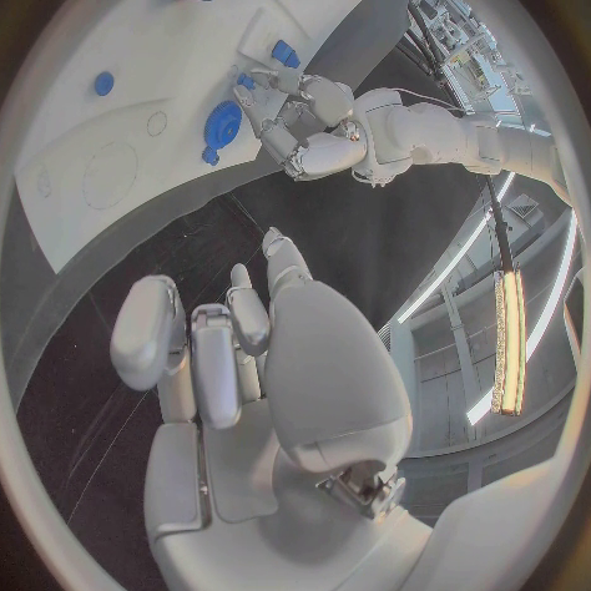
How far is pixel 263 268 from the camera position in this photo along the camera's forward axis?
89.7 centimetres

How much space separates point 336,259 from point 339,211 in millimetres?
225

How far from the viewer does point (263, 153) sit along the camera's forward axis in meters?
0.35

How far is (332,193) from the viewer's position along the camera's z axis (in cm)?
76.2

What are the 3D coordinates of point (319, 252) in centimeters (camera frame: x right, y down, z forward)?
(13.7, -19.3, 92.8)

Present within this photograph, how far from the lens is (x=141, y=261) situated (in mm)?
508

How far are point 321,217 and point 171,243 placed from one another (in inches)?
28.56

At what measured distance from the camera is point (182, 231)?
639 mm

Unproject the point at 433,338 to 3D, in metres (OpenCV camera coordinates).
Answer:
(2.199, 0.545, 2.133)

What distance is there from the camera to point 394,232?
789mm

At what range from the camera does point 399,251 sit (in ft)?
2.73

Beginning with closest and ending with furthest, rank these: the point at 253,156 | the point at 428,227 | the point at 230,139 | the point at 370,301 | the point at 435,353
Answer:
the point at 230,139 → the point at 253,156 → the point at 428,227 → the point at 370,301 → the point at 435,353

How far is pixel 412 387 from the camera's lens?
197.7cm

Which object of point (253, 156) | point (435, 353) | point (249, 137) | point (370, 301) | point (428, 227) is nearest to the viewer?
point (249, 137)

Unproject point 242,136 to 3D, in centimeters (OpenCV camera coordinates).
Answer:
(-9.1, -22.3, 23.5)

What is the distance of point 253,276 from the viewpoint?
84.7 cm

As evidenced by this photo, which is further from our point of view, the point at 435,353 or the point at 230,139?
the point at 435,353

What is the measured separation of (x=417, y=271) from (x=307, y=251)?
678mm

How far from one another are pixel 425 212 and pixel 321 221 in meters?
0.58

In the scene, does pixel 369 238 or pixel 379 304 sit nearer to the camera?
pixel 369 238

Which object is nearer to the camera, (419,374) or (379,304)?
(379,304)

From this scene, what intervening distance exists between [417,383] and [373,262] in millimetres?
2317

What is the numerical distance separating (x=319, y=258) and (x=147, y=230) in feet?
2.77
